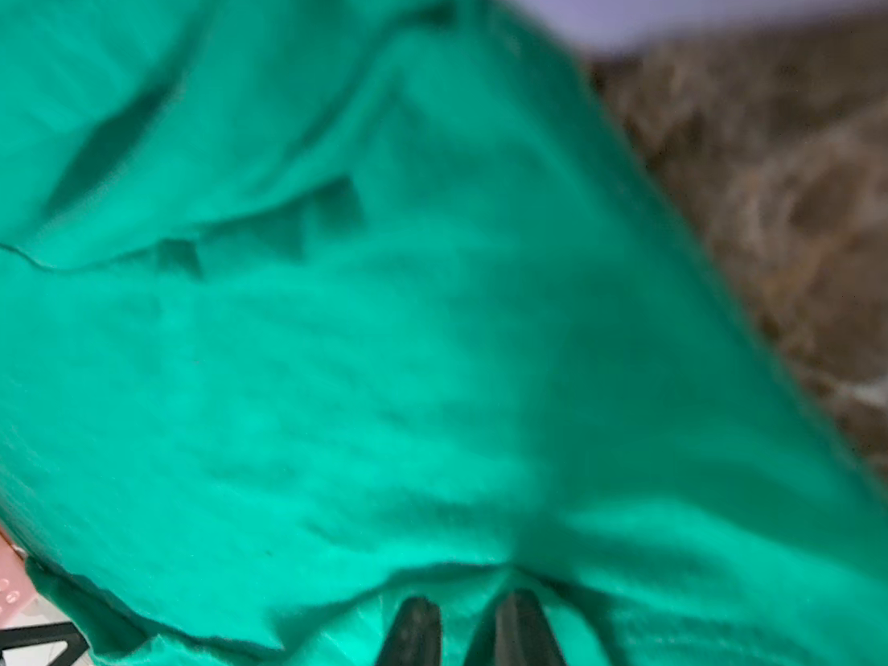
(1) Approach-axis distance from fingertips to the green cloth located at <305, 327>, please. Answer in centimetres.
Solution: 2.1 centimetres
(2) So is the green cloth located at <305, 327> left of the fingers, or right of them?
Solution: Left
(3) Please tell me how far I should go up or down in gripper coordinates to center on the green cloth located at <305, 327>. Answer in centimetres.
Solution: Up by 4.4 centimetres
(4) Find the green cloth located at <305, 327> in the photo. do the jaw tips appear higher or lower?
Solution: Lower
